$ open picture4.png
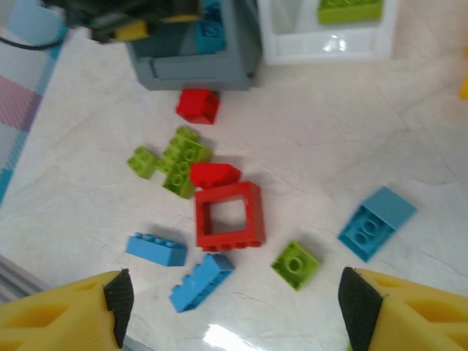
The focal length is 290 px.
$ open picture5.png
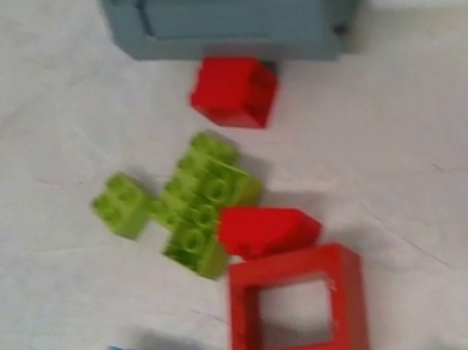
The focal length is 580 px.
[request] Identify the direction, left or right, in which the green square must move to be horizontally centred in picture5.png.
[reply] right
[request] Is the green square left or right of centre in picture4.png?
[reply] left
